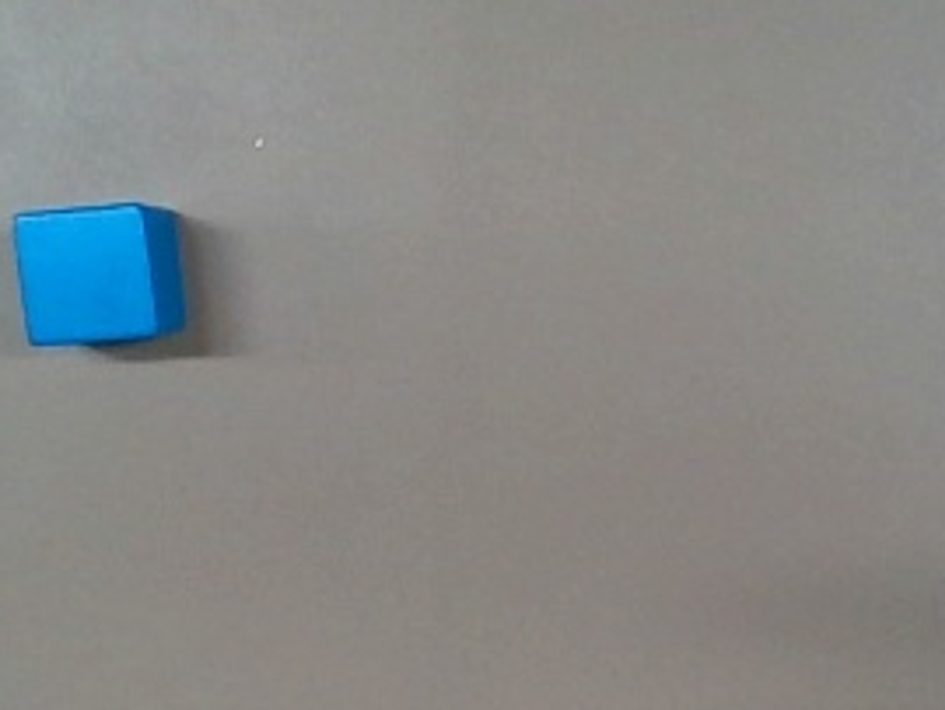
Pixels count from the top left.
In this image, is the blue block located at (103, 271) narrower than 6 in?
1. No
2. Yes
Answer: 2. Yes
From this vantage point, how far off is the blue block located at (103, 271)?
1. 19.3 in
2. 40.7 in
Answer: 1. 19.3 in
